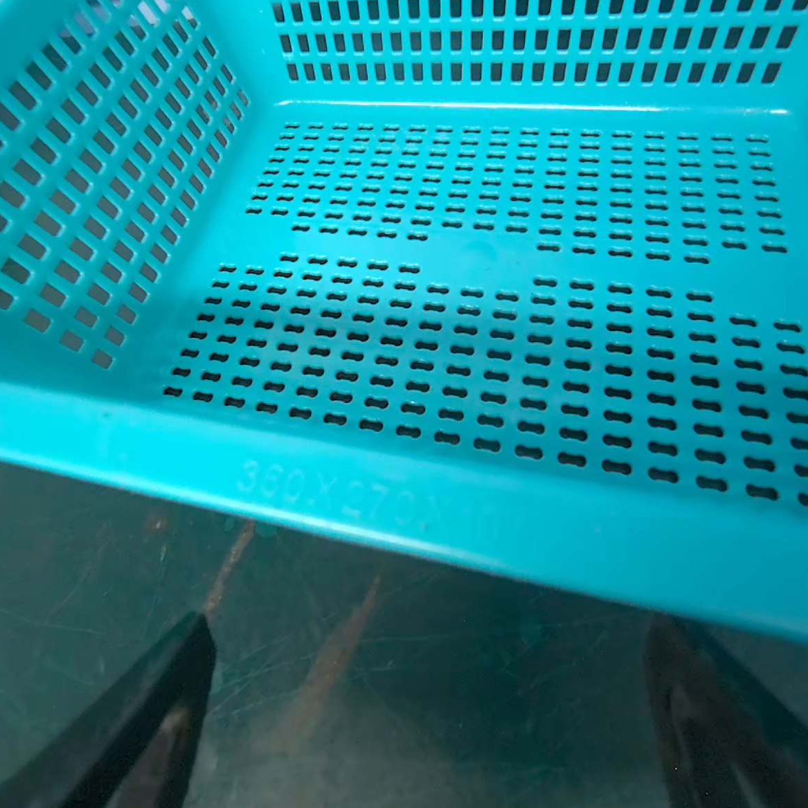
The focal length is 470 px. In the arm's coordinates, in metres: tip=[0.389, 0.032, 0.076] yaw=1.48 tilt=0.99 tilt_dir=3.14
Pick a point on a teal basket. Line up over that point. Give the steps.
Teal basket: pixel (584, 289)
Spot straight below the gripper: (427, 647)
Offset right in the picture ≈ 0.069 m
Offset up in the picture ≈ 0.122 m
Picture right, in the arm's axes = (cos(yaw), sin(yaw)) = (cos(1.48), sin(1.48)) = (0.091, 0.996)
Picture up, in the arm's axes = (-sin(yaw), cos(yaw)) = (-0.996, 0.091)
Move = offset right × picture right + offset up × picture up = 0.069 × (0.091, 0.996) + 0.122 × (-0.996, 0.091) = (-0.115, 0.080) m
New position = tip + move = (0.389, 0.032) + (-0.115, 0.080) = (0.274, 0.112) m
Length of the move = √((-0.115)² + 0.080²) = 0.140 m
Lined up before the move (within 0.02 m)? 0.140 ≥ 0.02, so no
